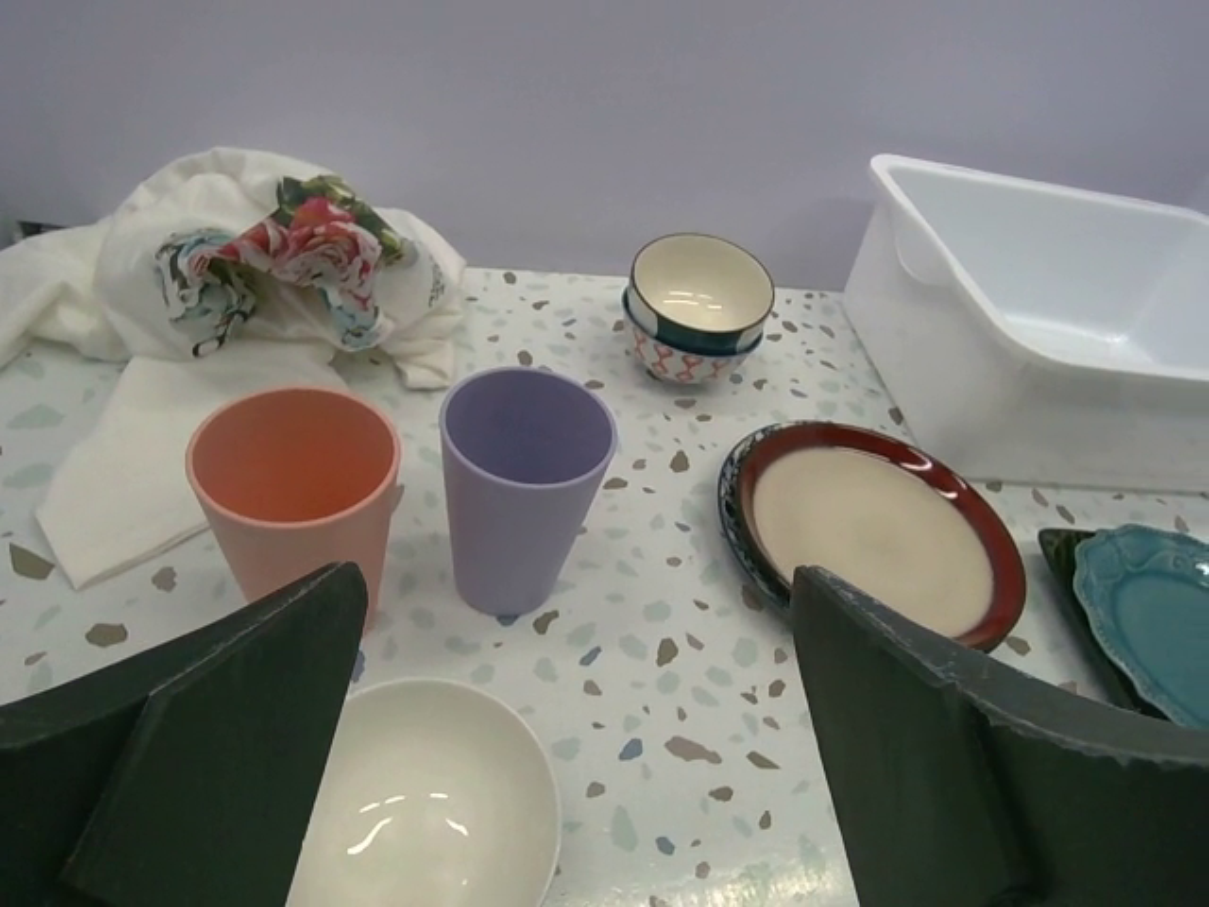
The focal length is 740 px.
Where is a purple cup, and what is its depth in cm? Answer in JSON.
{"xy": [526, 433], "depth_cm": 40.6}
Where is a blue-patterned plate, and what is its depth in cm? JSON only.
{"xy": [1140, 575], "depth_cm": 53.4}
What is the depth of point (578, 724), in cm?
39.1
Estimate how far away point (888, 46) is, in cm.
65.0
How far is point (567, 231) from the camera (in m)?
0.716
